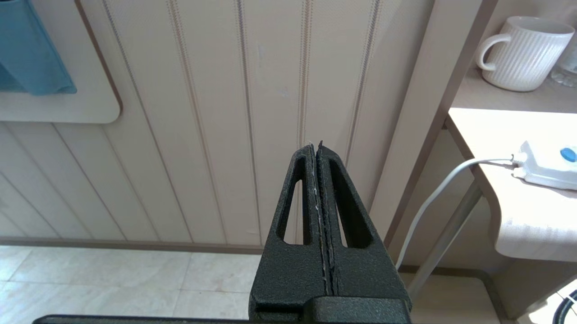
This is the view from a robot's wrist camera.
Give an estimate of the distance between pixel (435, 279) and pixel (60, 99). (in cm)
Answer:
113.6
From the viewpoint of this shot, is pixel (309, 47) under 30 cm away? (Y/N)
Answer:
N
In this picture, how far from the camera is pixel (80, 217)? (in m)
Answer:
0.880
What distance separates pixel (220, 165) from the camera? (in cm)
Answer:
72.0
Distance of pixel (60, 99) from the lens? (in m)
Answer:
0.595
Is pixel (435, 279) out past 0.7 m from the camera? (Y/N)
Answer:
Y
